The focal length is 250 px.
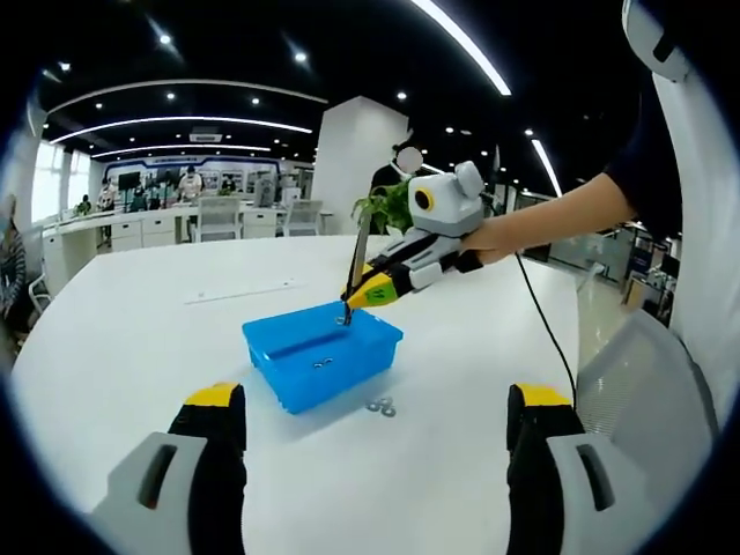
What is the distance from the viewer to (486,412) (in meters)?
0.233

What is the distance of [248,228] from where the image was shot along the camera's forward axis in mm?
2362

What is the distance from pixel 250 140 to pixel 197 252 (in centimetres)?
556.9

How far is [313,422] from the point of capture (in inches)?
8.02

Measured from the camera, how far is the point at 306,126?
4.246 meters

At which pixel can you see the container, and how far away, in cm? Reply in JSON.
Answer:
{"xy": [325, 353], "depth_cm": 31.6}

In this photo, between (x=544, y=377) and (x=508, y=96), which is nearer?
(x=544, y=377)

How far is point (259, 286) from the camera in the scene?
503 mm

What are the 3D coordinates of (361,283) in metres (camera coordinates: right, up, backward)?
(-0.014, -0.006, -0.254)

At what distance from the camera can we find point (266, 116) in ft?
12.340

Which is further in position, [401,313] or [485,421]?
[401,313]

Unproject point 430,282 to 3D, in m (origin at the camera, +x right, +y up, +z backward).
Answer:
(0.057, -0.004, -0.243)

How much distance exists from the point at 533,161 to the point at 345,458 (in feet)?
18.085

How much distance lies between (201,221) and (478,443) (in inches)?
100.81

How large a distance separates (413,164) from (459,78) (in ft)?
6.531

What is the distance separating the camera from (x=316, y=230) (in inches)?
117.82

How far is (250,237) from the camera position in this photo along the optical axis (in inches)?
94.92

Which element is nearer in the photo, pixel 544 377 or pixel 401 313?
pixel 544 377
